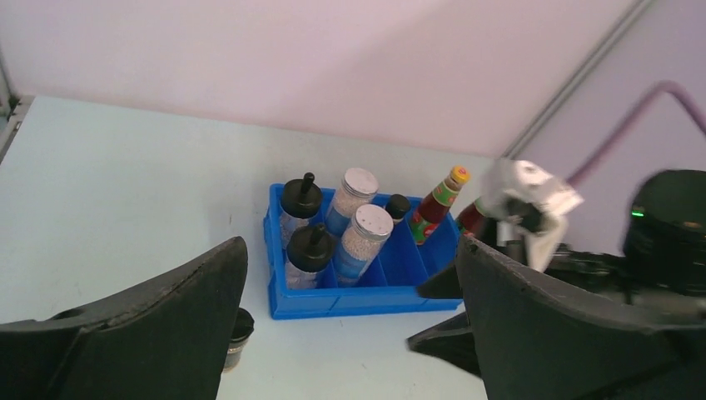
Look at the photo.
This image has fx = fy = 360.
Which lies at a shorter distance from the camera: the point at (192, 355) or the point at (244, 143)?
point at (192, 355)
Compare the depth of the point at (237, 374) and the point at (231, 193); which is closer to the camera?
point at (237, 374)
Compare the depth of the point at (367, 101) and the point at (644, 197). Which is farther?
point at (367, 101)
